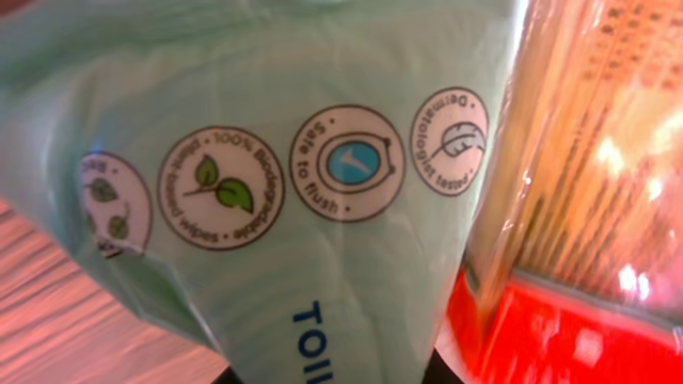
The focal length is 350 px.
What is the distance between point (177, 345) and point (67, 224), measured point to point?
A. 2.7 in
B. 11.8 in
C. 5.6 in
D. 24.9 in

A.

Depth to point (177, 345), please.
A. 5.4 in
B. 10.7 in

A.

I want to know how far point (67, 224) is from the camera.
A. 3.8 in
B. 0.7 in
C. 2.2 in
D. 1.3 in

A.

Find the depth of point (77, 342).
A. 9.7 in
B. 2.5 in
C. 5.0 in

C.

Could you estimate how far point (34, 278) is from the camera?
A. 0.8 in
B. 2.5 in
C. 4.2 in
D. 1.4 in

C.

How far off is point (34, 278) from point (48, 256) (inches)?

0.4 in

